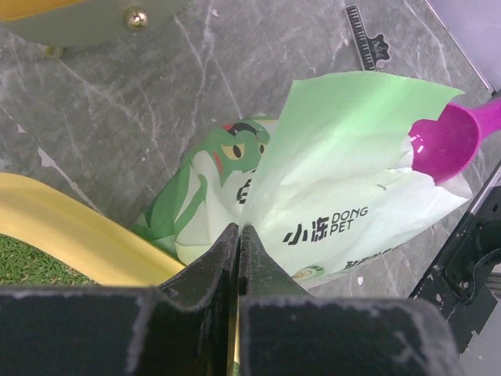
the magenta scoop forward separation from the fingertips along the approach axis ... 10 centimeters
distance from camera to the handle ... 25 centimeters
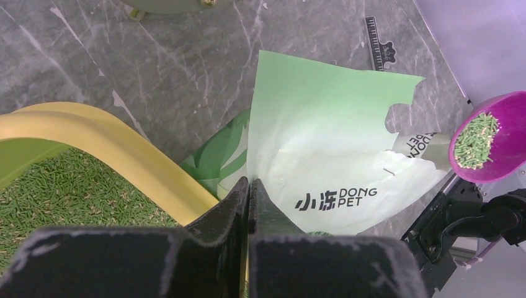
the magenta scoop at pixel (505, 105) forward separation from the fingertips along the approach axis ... 10 centimeters
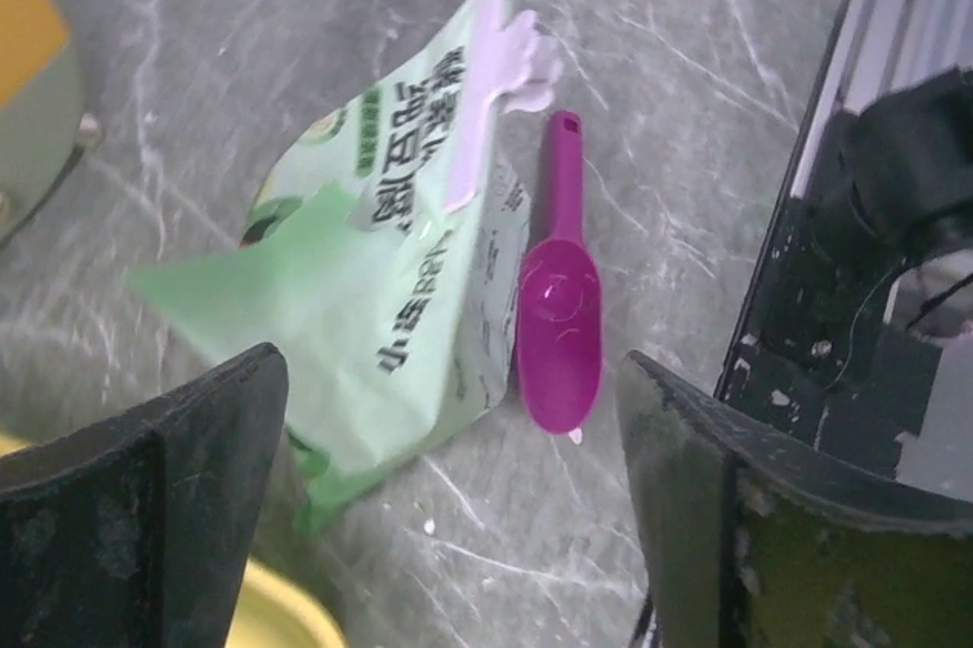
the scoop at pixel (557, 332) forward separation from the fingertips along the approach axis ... 15 centimeters
